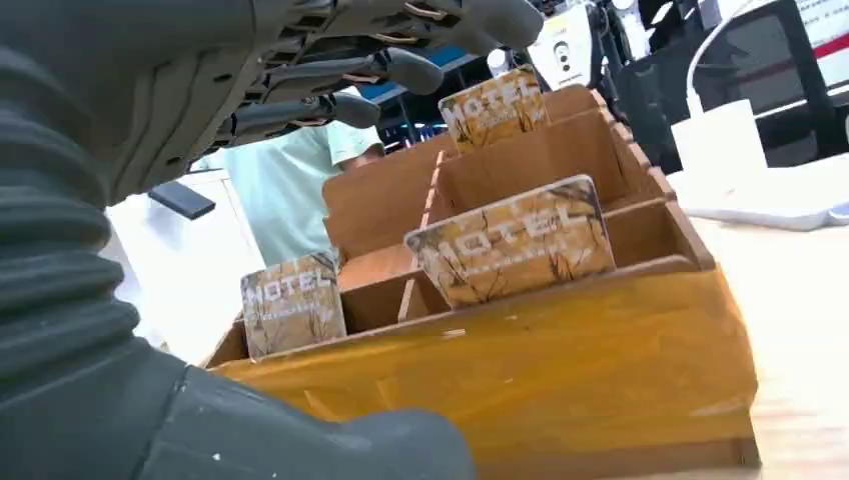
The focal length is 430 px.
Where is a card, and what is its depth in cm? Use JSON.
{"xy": [526, 244], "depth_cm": 12.7}
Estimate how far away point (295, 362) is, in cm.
16.5
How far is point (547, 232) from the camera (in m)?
0.124
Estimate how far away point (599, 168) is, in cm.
23.9
